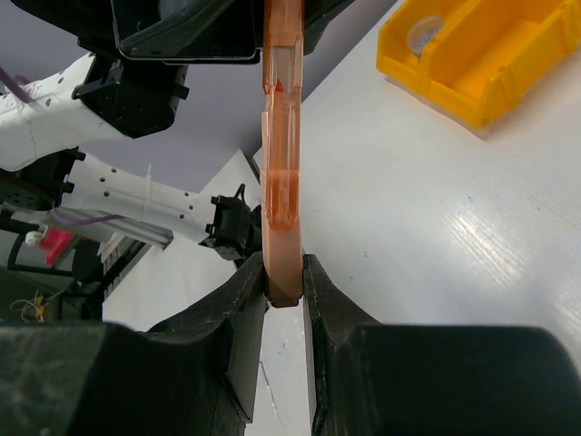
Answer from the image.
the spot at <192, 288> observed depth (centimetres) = 75.9
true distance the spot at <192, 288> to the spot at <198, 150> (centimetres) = 30.5
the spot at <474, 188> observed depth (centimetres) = 46.0
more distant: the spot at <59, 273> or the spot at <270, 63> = spot at <59, 273>
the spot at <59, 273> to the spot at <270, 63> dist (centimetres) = 191.5
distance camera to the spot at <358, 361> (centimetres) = 3.2
